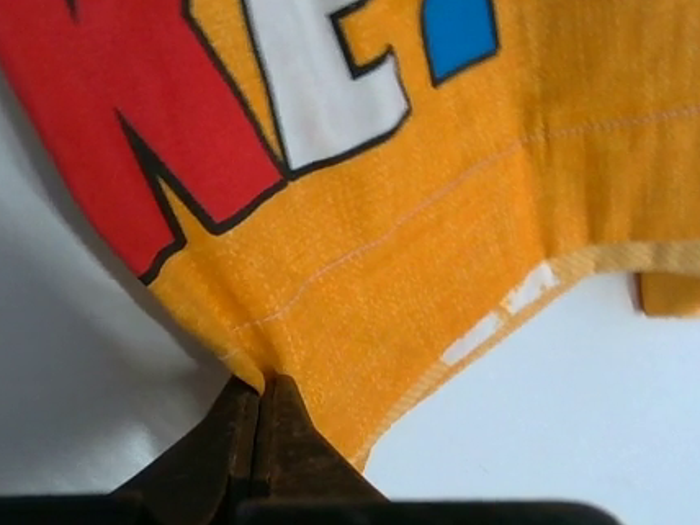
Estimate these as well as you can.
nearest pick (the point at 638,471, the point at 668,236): the point at 668,236
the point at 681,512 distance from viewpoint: 13.2 inches
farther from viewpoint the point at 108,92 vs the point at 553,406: the point at 553,406
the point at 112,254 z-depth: 5.1 inches
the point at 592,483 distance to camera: 10.7 inches
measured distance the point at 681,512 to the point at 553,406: 6.0 inches
